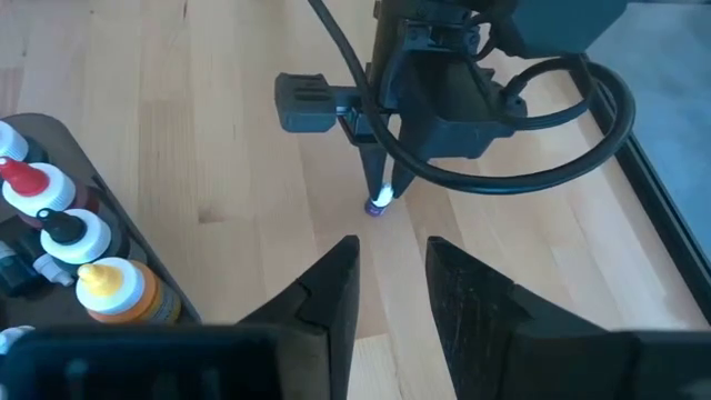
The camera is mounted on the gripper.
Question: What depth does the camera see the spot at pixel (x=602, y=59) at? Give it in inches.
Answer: 80.6 in

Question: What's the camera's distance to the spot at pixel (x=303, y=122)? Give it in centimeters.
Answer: 21.8 cm

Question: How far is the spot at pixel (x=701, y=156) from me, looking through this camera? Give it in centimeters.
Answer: 186.9 cm

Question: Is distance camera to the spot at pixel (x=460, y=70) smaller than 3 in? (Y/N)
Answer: N

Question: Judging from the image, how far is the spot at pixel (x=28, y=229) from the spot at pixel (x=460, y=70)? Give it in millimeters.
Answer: 320 mm

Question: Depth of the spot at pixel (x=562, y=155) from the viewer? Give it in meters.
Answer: 0.425 m

